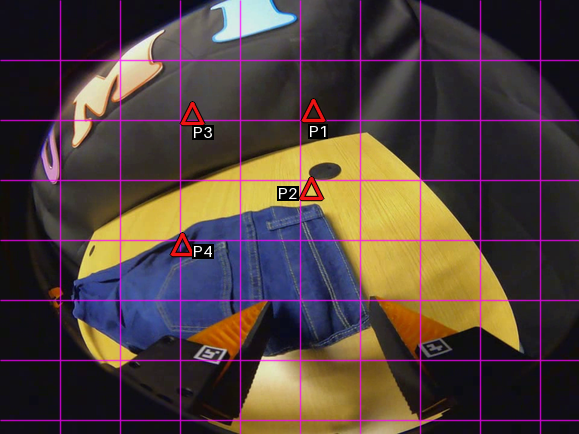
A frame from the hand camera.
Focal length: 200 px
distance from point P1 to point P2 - 22.7 cm.
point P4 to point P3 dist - 30.3 cm.
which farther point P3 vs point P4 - Point P3.
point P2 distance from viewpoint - 29.7 cm.
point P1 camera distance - 36.3 cm.
